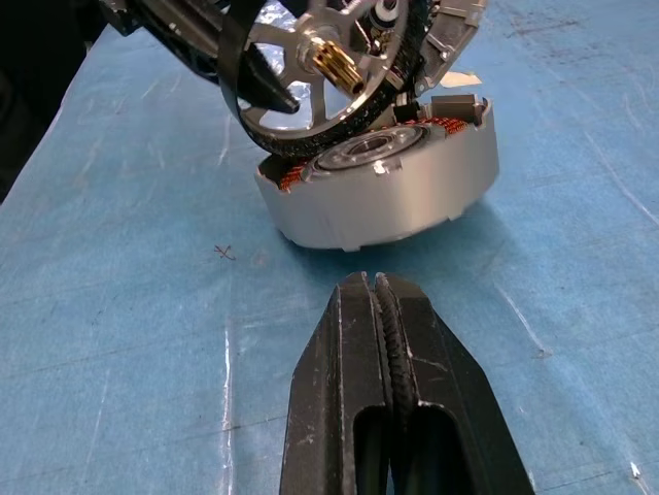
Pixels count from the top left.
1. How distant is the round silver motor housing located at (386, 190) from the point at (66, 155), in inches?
about 9.2 inches
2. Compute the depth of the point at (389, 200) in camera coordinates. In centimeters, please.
about 12.8 centimeters
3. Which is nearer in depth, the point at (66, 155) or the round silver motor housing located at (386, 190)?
the round silver motor housing located at (386, 190)
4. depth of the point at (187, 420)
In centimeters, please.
about 13.9 centimeters
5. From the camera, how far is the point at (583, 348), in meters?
about 0.139 meters
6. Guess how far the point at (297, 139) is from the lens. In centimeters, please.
about 15.2 centimeters
